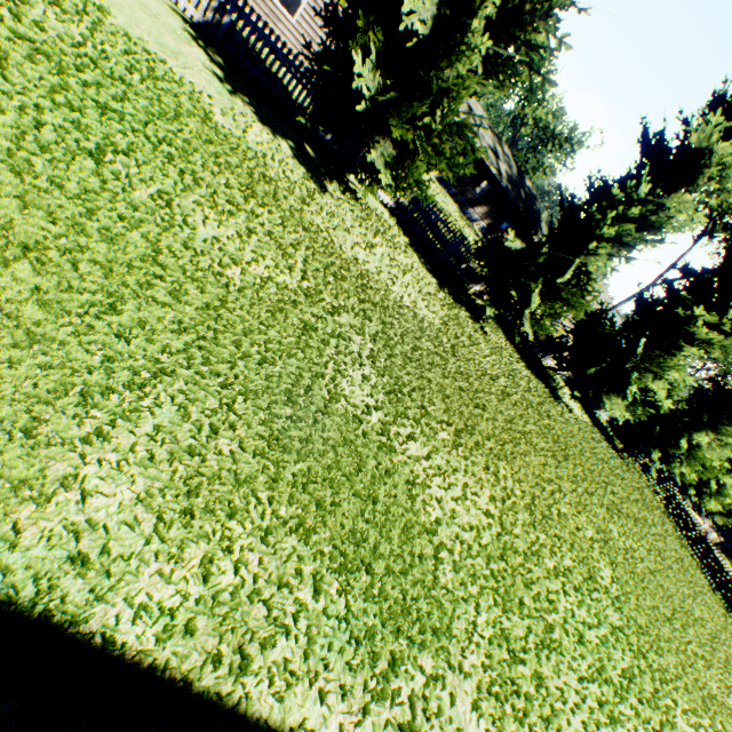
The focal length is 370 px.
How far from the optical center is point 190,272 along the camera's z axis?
4395 mm

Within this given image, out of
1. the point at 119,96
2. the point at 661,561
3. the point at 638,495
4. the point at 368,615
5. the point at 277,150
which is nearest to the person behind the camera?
the point at 368,615

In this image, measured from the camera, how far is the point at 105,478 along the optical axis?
2643 mm

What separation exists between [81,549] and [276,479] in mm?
1585

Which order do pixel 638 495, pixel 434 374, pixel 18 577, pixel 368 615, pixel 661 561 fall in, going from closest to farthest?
pixel 18 577, pixel 368 615, pixel 434 374, pixel 661 561, pixel 638 495

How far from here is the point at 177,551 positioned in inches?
105

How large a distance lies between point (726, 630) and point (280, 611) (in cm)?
2379

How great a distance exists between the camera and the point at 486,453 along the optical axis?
7773 mm

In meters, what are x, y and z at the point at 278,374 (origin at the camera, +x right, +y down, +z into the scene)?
(-1.07, 0.10, 4.46)

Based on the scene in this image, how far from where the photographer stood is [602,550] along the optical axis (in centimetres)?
998

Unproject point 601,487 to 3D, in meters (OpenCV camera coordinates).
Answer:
(8.71, 4.52, 13.57)

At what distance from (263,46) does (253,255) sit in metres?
7.98

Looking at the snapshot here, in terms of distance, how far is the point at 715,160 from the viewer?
33.3 ft

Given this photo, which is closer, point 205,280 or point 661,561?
point 205,280

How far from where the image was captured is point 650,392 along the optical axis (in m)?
15.9

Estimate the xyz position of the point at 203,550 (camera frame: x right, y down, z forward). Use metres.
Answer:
(-1.26, 1.43, 2.84)

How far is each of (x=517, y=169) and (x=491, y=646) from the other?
142 feet

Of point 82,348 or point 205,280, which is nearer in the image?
point 82,348

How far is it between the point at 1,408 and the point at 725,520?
5144 cm

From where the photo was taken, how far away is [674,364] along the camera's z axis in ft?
47.2

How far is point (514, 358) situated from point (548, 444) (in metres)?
4.59

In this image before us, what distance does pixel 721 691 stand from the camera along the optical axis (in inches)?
423

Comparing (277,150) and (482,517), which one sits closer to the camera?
(482,517)
